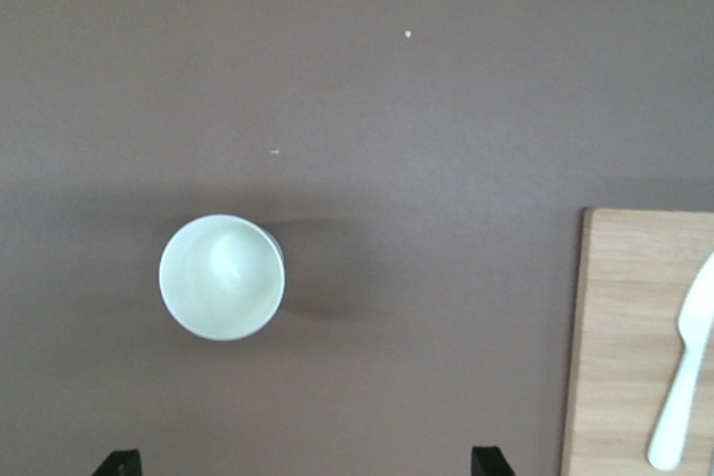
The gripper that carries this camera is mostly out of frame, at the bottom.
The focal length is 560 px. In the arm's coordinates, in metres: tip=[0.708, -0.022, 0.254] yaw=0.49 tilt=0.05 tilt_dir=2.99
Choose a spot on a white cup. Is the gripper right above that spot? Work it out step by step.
White cup: pixel (210, 252)
Going straight down, the gripper lands at: (338, 303)
Offset right in the image ≈ -0.079 m
Offset up in the image ≈ 0.045 m
Image right, in the arm's axes = (cos(yaw), sin(yaw)) = (cos(0.49), sin(0.49)) = (0.882, 0.471)
Image up, in the arm's axes = (-sin(yaw), cos(yaw)) = (-0.471, 0.882)
Move = offset right × image right + offset up × image up = -0.079 × (0.882, 0.471) + 0.045 × (-0.471, 0.882) = (-0.091, 0.002) m
Goal = tip + move = (0.708, -0.022) + (-0.091, 0.002) = (0.617, -0.020) m
Distance to move = √((-0.091)² + 0.002²) = 0.091 m
Lined up (within 0.02 m)? 0.091 ≥ 0.02, so no
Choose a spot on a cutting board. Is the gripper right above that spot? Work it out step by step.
Cutting board: pixel (642, 258)
Going straight down, the gripper lands at: (338, 303)
Offset right in the image ≈ 0.217 m
Offset up in the image ≈ 0.033 m
Image right, in the arm's axes = (cos(yaw), sin(yaw)) = (cos(0.49), sin(0.49)) = (0.882, 0.471)
Image up, in the arm's axes = (-sin(yaw), cos(yaw)) = (-0.471, 0.882)
Move = offset right × image right + offset up × image up = 0.217 × (0.882, 0.471) + 0.033 × (-0.471, 0.882) = (0.176, 0.131) m
Goal = tip + move = (0.708, -0.022) + (0.176, 0.131) = (0.884, 0.109) m
Distance to move = √(0.176² + 0.131²) = 0.219 m
Lined up (within 0.02 m)? 0.219 ≥ 0.02, so no
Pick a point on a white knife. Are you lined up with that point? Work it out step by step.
White knife: pixel (700, 308)
Going straight down, the gripper lands at: (338, 303)
Offset right in the image ≈ 0.258 m
Offset up in the image ≈ -0.004 m
Image right, in the arm's axes = (cos(yaw), sin(yaw)) = (cos(0.49), sin(0.49)) = (0.882, 0.471)
Image up, in the arm's axes = (-sin(yaw), cos(yaw)) = (-0.471, 0.882)
Move = offset right × image right + offset up × image up = 0.258 × (0.882, 0.471) + (-0.004) × (-0.471, 0.882) = (0.229, 0.118) m
Goal = tip + move = (0.708, -0.022) + (0.229, 0.118) = (0.937, 0.096) m
Distance to move = √(0.229² + 0.118²) = 0.258 m
Lined up (within 0.02 m)? 0.258 ≥ 0.02, so no
